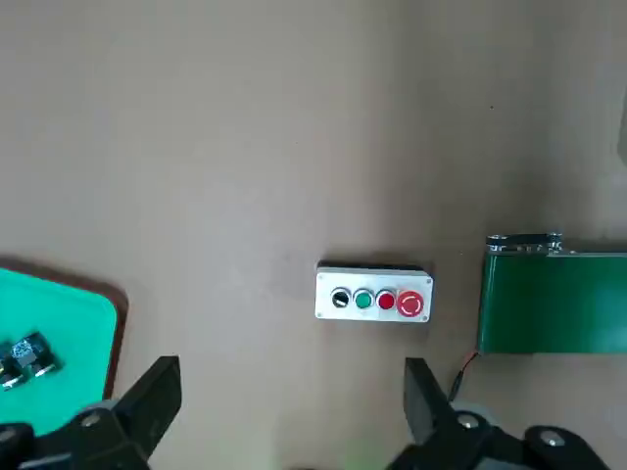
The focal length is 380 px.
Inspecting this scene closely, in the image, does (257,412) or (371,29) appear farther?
(257,412)

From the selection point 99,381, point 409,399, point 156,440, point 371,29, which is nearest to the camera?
point 156,440

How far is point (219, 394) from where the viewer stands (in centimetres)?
66.6

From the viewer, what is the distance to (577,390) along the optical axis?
25.63 inches

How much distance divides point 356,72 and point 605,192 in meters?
0.431

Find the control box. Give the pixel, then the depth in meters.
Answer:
[373, 294], 0.556 meters

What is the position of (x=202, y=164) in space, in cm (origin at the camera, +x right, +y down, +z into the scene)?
(-17.6, -11.8, 59.2)

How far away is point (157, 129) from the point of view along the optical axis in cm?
58.4

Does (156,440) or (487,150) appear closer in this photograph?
(156,440)

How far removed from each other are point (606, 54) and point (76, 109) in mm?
796

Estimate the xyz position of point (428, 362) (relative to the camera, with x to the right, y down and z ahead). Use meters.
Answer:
(0.194, 0.209, 0.647)

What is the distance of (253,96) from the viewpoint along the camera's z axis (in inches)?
22.51

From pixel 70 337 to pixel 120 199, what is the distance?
0.255 meters

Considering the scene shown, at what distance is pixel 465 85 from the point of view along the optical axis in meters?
0.563

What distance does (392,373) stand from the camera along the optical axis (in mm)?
652

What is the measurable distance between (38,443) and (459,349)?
2.112 ft

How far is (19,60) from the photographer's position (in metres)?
0.568

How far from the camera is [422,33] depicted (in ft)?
1.807
